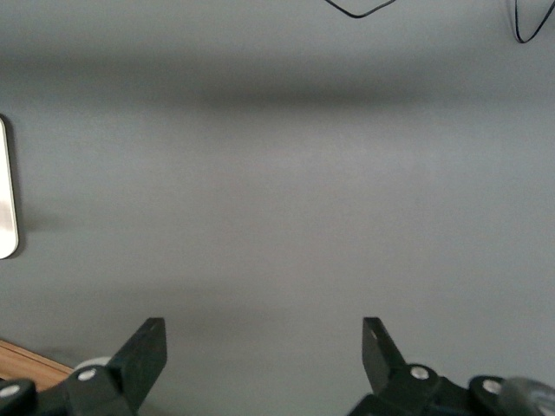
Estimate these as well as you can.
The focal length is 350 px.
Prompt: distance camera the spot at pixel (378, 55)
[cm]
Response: About 55.7cm

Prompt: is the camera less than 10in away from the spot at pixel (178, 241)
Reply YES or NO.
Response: NO

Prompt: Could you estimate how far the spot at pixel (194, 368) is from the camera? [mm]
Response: About 630mm

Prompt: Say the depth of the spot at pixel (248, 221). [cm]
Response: About 59.4cm

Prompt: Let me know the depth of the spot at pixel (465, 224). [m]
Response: About 0.601m

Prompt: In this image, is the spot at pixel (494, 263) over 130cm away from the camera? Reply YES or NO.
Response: NO

